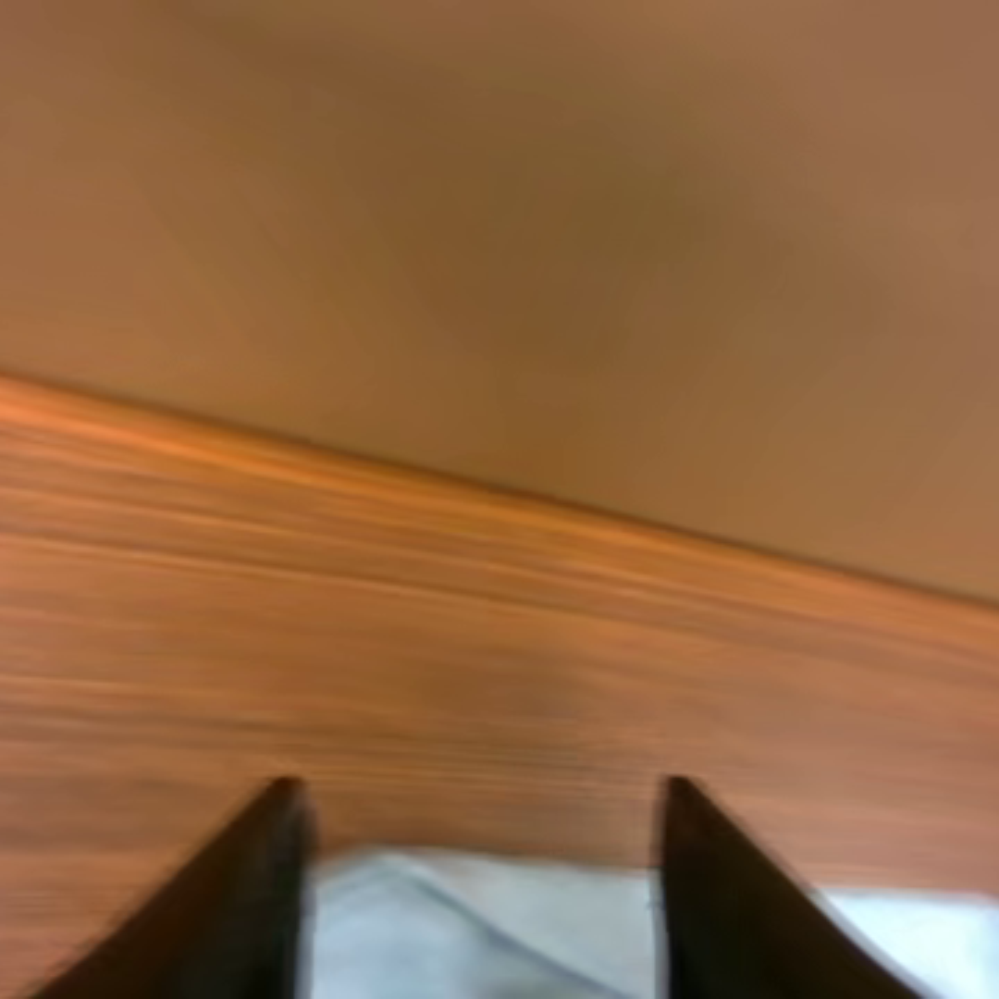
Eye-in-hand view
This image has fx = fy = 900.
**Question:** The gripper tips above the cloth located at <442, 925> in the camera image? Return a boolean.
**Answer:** true

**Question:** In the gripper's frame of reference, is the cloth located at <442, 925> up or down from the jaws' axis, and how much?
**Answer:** 109 mm down

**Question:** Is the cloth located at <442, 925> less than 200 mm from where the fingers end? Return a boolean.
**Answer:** true

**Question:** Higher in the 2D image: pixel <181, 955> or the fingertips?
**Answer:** the fingertips

